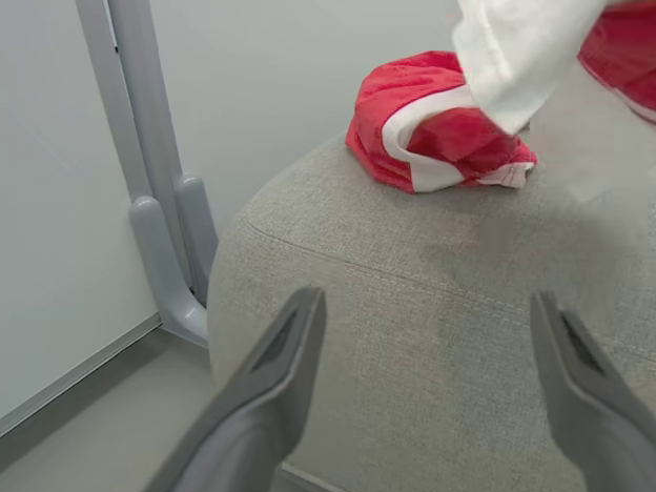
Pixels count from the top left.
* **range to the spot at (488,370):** 28.6cm
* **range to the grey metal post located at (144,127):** 63.7cm
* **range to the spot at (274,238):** 37.1cm
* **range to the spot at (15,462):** 56.6cm
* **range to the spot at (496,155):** 34.7cm
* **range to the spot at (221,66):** 70.7cm
